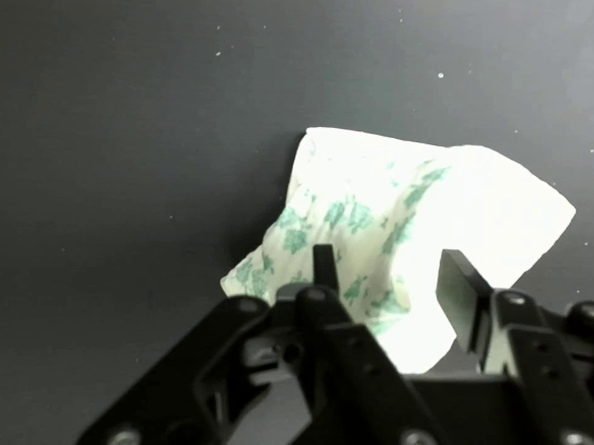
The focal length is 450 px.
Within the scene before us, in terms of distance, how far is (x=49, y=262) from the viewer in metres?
0.277

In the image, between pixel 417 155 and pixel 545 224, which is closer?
pixel 417 155

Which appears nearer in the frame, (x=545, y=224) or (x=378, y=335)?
(x=378, y=335)

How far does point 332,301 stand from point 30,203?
220 millimetres

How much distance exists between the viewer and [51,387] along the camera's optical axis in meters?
0.301

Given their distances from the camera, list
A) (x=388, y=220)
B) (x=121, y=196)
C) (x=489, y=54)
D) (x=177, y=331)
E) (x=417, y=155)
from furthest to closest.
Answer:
(x=177, y=331) > (x=121, y=196) > (x=489, y=54) > (x=417, y=155) > (x=388, y=220)

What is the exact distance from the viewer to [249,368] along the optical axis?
0.115m

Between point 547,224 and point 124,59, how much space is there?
24.7 centimetres

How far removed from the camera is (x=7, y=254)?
27.5 centimetres

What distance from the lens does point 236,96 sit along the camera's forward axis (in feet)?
0.821

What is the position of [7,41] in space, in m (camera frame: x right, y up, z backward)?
(-0.151, 0.095, -0.242)

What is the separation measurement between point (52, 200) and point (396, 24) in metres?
0.217

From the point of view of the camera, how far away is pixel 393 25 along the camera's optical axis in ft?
0.788

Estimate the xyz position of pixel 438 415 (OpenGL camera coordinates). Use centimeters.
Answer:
(2.7, -3.6, -8.4)

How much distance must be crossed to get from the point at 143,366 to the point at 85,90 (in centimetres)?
17.3

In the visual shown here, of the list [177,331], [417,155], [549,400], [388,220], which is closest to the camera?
[549,400]

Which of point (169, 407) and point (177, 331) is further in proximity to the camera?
point (177, 331)

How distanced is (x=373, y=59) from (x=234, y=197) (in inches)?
4.30

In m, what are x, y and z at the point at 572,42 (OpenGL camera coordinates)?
(0.149, 0.097, -0.243)

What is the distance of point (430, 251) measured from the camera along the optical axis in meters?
0.167

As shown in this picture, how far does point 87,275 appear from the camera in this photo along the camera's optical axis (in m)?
0.279

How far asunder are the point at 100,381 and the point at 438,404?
27.2cm

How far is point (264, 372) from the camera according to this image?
118 mm
